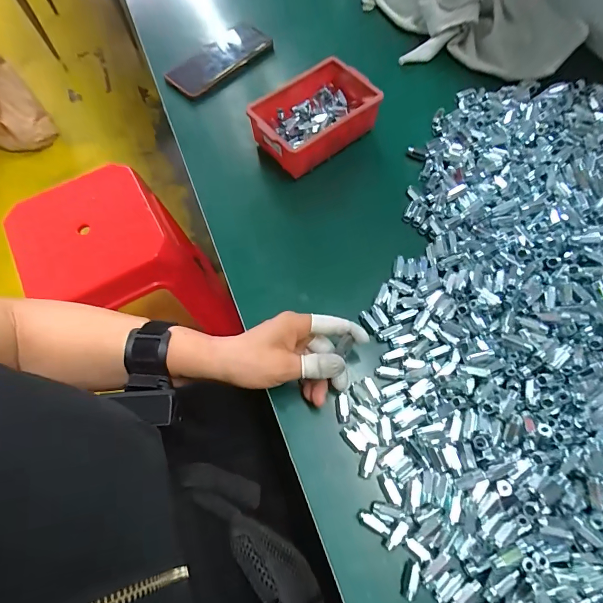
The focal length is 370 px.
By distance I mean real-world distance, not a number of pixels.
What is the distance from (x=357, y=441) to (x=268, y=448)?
6.20 inches

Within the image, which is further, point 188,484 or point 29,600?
point 188,484

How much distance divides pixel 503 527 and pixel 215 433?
1.032 feet

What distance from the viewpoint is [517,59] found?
1.840ft

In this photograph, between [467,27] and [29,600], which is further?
[467,27]

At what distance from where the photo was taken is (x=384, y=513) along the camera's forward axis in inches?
12.58

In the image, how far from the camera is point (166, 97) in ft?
1.927

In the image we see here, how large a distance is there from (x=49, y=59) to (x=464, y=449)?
2905mm

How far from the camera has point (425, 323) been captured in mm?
383

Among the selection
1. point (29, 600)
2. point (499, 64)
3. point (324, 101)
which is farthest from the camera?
point (499, 64)

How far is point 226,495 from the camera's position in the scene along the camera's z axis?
0.340 m

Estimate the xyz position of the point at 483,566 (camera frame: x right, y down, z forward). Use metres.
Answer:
(0.145, 0.212, 0.298)

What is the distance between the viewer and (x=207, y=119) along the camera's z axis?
591mm

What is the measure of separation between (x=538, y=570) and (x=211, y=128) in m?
0.656

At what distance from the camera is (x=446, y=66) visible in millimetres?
587

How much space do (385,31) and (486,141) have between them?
0.342 m

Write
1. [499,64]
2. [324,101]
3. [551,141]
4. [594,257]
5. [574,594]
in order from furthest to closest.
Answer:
[499,64] > [324,101] > [551,141] > [594,257] > [574,594]

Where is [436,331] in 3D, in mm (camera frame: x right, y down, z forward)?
(139, 31, 384)

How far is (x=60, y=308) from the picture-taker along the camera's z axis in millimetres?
324

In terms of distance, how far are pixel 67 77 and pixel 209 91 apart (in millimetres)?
2053

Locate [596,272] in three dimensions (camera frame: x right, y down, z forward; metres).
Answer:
(0.282, -0.027, 0.357)

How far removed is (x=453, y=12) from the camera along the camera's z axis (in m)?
0.530

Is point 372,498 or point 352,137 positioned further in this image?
point 352,137
